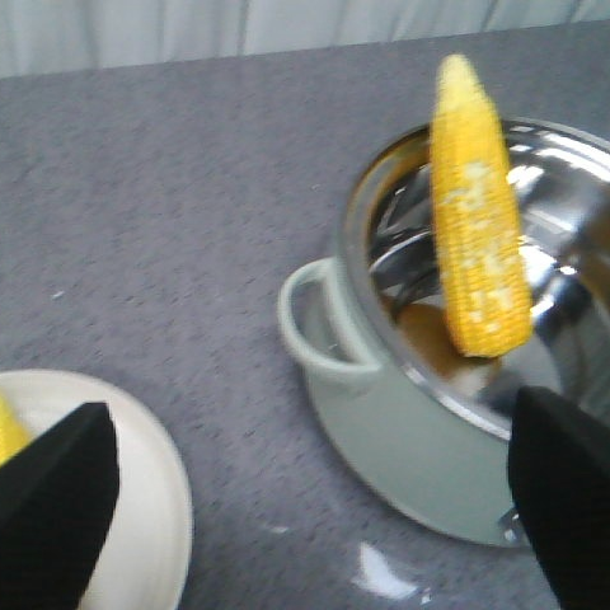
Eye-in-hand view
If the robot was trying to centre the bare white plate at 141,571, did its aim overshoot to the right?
yes

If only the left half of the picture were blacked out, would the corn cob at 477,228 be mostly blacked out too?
no

